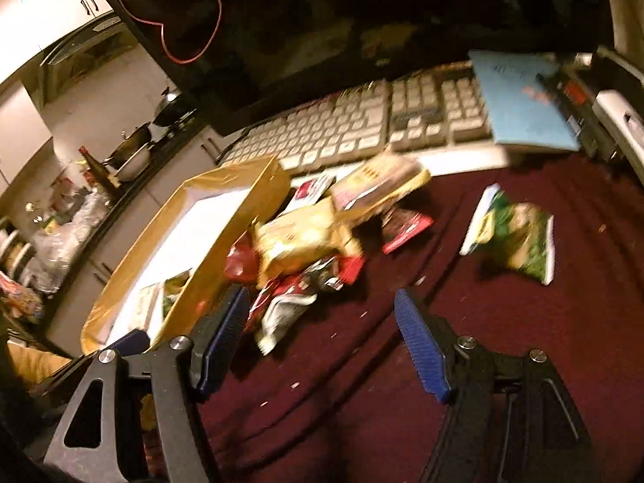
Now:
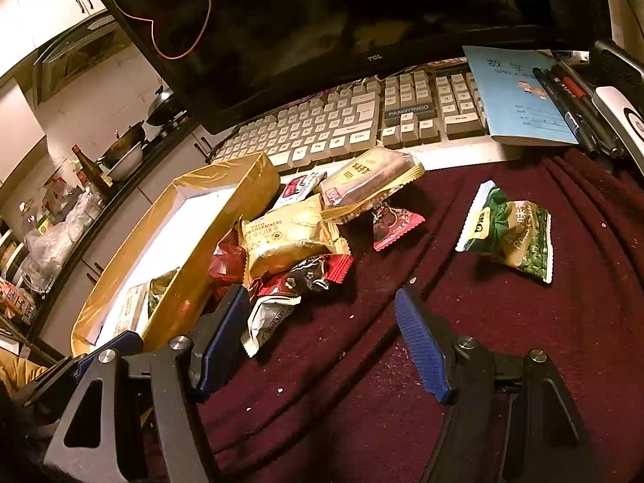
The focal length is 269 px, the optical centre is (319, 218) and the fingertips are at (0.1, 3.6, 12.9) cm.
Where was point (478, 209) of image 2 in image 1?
[482, 213]
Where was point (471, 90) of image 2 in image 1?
[476, 95]
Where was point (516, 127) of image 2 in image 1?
[520, 134]
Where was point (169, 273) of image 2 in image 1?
[182, 274]
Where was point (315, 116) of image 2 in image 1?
[325, 119]
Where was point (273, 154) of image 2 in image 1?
[284, 157]
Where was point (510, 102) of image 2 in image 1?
[514, 108]
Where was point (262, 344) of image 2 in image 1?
[277, 341]
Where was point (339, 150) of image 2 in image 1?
[349, 154]
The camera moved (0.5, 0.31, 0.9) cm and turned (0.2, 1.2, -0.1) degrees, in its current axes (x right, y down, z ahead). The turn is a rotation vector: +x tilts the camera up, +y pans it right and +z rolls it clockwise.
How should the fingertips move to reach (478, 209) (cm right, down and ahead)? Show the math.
Same point in image 1: (482, 213)
Lens distortion: too large to triangulate
Estimated depth ≈ 13.4 cm
Right of the camera ≈ 9.1 cm
Down from the camera ≈ -0.5 cm
Offset = (right, down, depth) − fingertips = (9.1, -0.5, 13.4) − (0.1, 3.6, 12.9) = (9.0, -4.1, 0.5) cm
Is that point where the fingertips would close? no
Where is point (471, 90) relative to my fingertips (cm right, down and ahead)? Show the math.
Same point in image 1: (476, 95)
Lens distortion: too large to triangulate
Estimated depth ≈ 22.7 cm
Right of the camera ≈ 16.0 cm
Down from the camera ≈ -13.5 cm
Offset = (right, down, depth) − fingertips = (16.0, -13.5, 22.7) − (0.1, 3.6, 12.9) = (15.9, -17.1, 9.8) cm
Is that point where the fingertips would close? no
